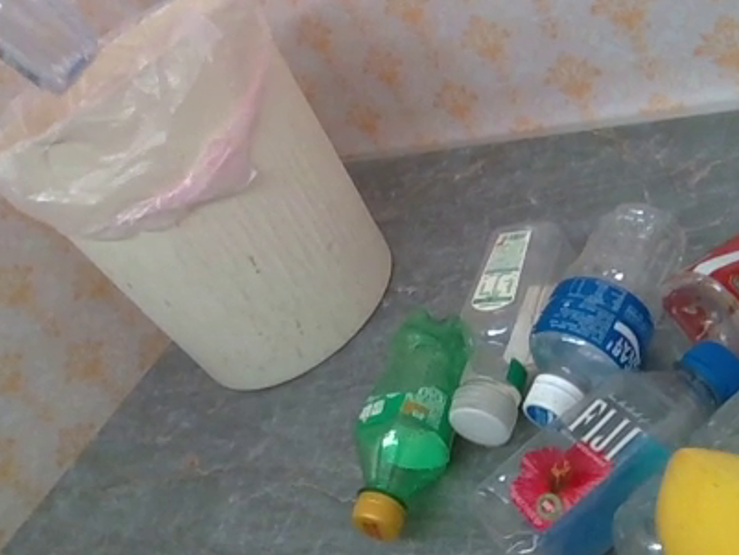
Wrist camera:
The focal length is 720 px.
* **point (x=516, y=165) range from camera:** 71.9 centimeters
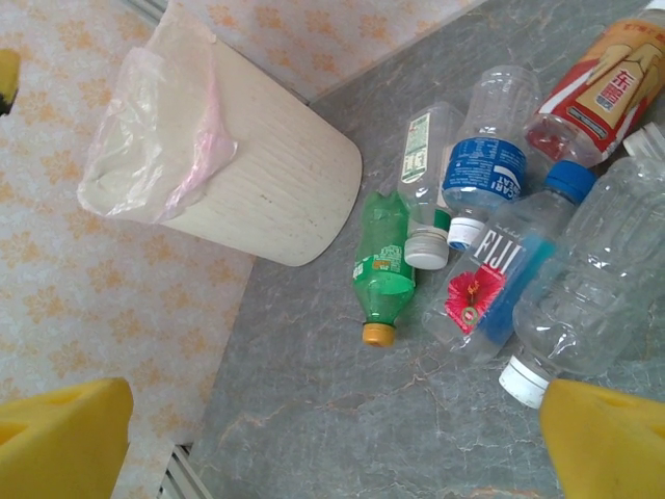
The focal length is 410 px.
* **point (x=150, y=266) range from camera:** 72.4 centimeters
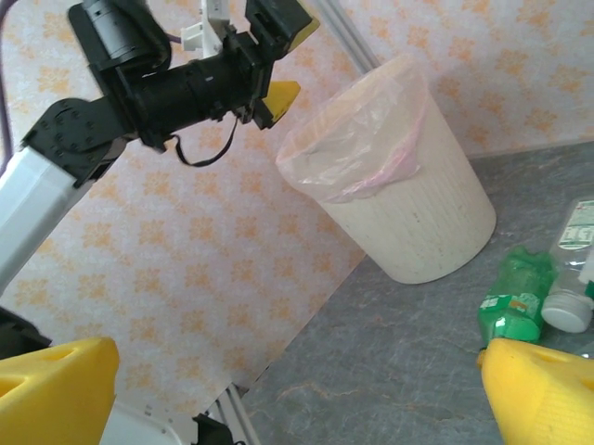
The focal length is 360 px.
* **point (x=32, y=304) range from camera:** 62.7 centimeters
